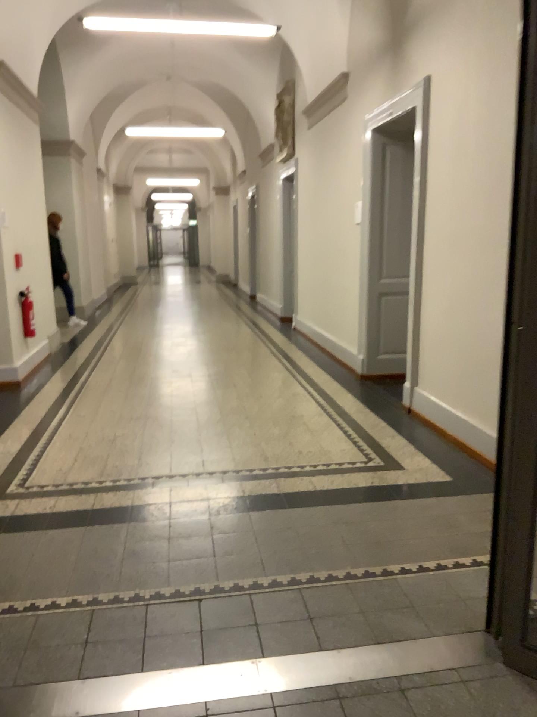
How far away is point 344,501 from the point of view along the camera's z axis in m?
3.14

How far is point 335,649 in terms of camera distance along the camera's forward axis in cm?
200

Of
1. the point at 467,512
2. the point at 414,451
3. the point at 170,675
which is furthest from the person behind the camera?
the point at 414,451

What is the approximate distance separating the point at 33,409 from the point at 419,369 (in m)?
3.06

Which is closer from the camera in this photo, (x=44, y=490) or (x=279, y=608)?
(x=279, y=608)

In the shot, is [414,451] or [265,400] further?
[265,400]

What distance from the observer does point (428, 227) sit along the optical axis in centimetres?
435

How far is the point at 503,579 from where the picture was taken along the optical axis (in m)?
1.96

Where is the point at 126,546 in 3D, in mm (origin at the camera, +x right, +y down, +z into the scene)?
(-634, 876, 2688)

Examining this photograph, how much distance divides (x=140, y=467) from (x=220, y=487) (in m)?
0.58

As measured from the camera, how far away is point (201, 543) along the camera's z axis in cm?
271

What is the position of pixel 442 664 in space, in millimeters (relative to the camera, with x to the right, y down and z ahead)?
(563, 1009, 1934)

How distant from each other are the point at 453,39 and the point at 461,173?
3.02 feet

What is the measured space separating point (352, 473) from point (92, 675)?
1932 millimetres

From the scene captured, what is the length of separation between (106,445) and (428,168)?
298 centimetres

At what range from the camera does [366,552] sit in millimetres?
2629

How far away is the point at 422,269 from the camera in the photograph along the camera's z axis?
14.6 feet

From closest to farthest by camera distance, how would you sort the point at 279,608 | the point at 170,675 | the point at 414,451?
1. the point at 170,675
2. the point at 279,608
3. the point at 414,451

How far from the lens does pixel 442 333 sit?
14.1 ft

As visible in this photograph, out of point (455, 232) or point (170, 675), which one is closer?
point (170, 675)

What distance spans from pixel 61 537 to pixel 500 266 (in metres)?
2.72

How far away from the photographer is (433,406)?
441 cm

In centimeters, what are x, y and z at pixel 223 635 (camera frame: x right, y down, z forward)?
(-15, 98, 207)
